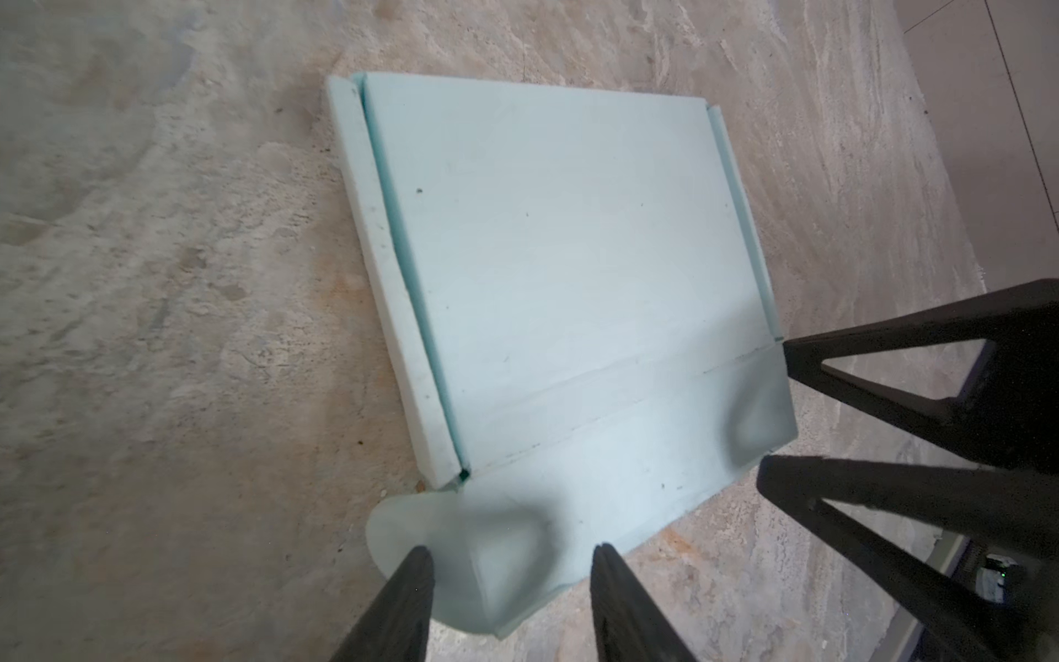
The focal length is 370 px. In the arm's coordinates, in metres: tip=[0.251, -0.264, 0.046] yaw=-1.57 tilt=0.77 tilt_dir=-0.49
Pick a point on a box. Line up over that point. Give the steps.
Box: at (561, 240)
Where the gripper would land: (504, 563)
Offset right in the picture: about 0.018 m
Offset up in the picture: about 0.086 m
Picture right, in the arm's axes = (cos(yaw), sin(yaw)) = (cos(-1.57), sin(-1.57)) = (0.001, -1.000)
Picture up, in the arm's axes = (-sin(yaw), cos(yaw)) = (1.000, 0.001)
Move = offset right * picture right + offset up * picture up = 0.018 * (0.001, -1.000) + 0.086 * (1.000, 0.001) = (0.086, -0.018) m
Goal = tip + move = (0.251, -0.264) + (0.086, -0.018) = (0.337, -0.282) m
Length of the move = sqrt(0.086^2 + (-0.018)^2) = 0.088 m
Lined up before moving (within 0.02 m)? 0.088 >= 0.02, so no
